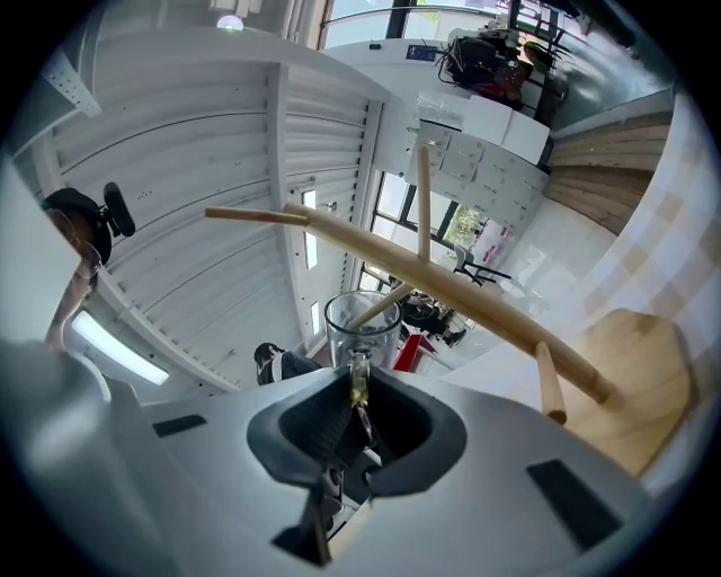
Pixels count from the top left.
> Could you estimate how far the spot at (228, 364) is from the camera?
Around 240.8 centimeters.
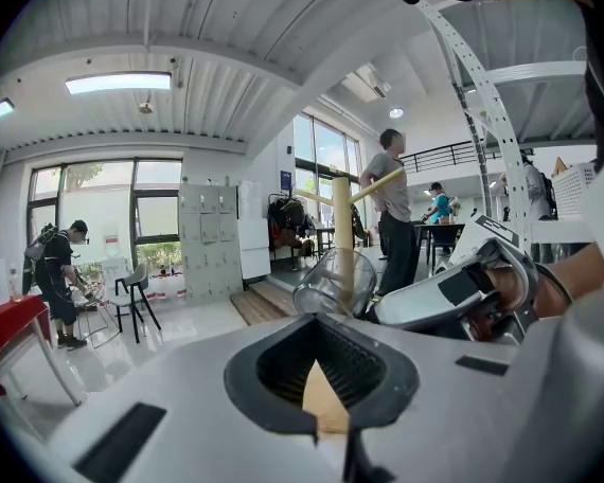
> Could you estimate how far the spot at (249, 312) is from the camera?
Around 185.8 centimeters.
